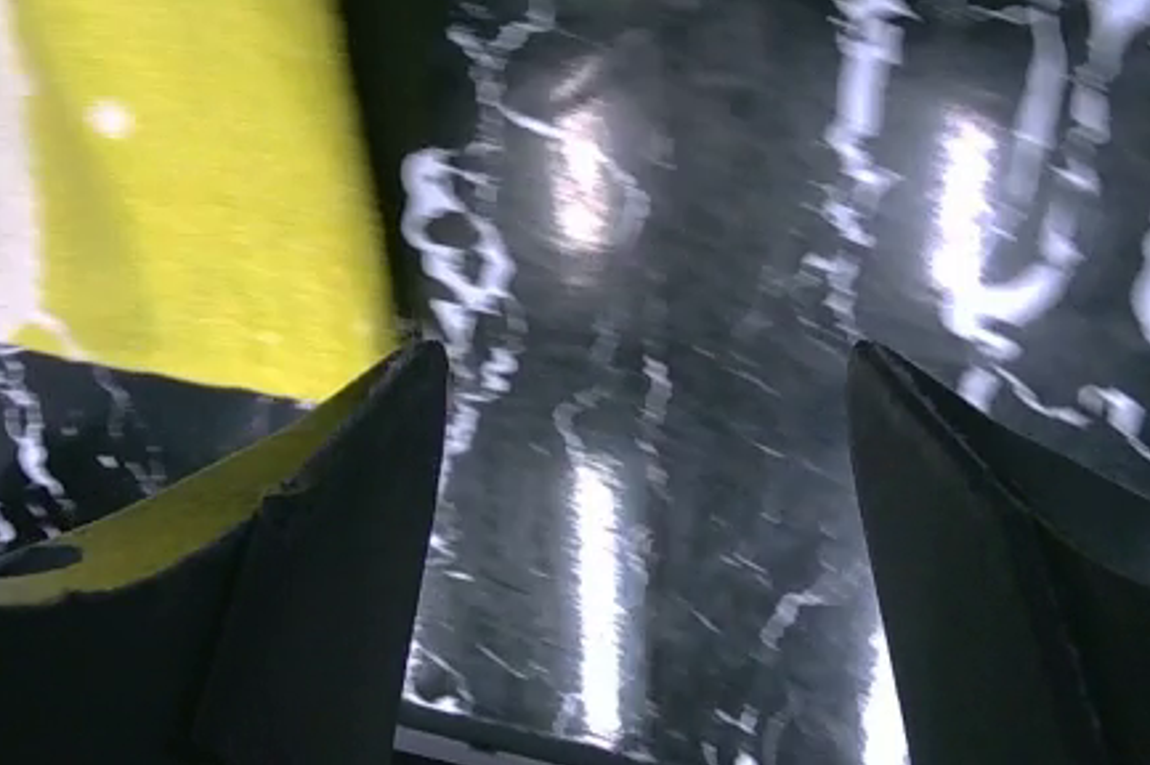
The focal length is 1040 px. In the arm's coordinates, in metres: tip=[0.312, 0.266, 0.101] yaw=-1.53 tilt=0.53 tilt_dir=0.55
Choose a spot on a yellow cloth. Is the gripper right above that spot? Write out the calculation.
Yellow cloth: pixel (81, 128)
Going straight down, the gripper lands at: (763, 163)
Offset right in the picture: about -0.161 m
Offset up in the picture: about 0.004 m
Picture right, in the arm's axes = (cos(yaw), sin(yaw)) = (cos(-1.53), sin(-1.53)) = (0.041, -0.999)
Picture up, in the arm's axes = (-sin(yaw), cos(yaw)) = (0.999, 0.041)
Move = offset right * picture right + offset up * picture up = -0.161 * (0.041, -0.999) + 0.004 * (0.999, 0.041) = (-0.003, 0.161) m
Goal = tip + move = (0.312, 0.266) + (-0.003, 0.161) = (0.309, 0.427) m
Distance to move = sqrt((-0.003)^2 + 0.161^2) = 0.161 m
Lined up (within 0.02 m)? 0.161 >= 0.02, so no
